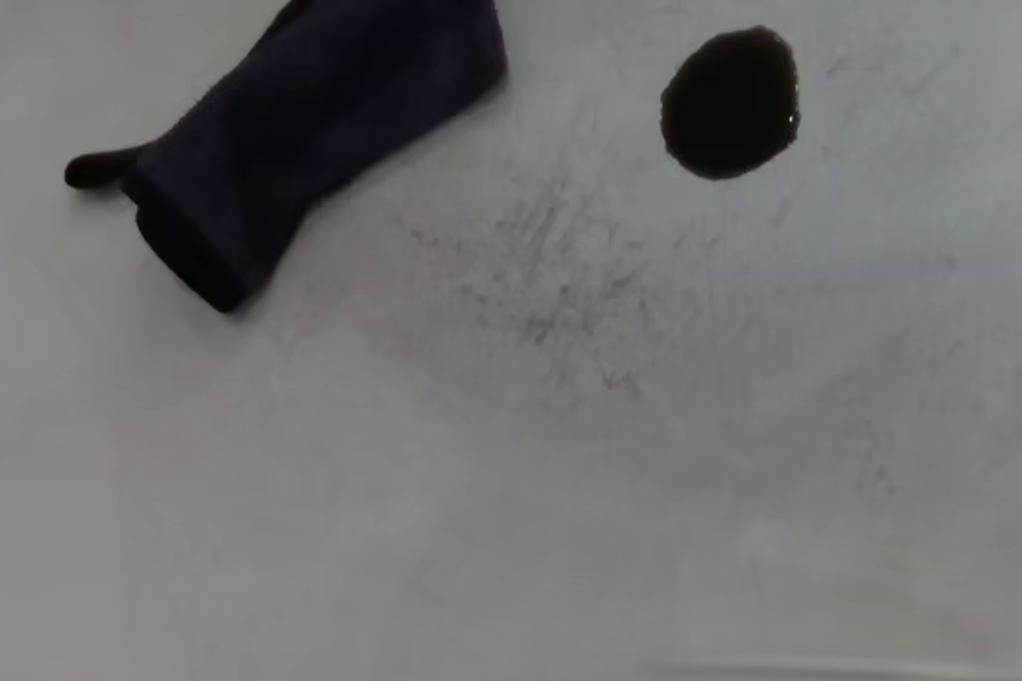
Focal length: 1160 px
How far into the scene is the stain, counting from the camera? approximately 27.8cm
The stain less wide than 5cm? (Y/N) Y
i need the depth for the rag approximately 32.0cm
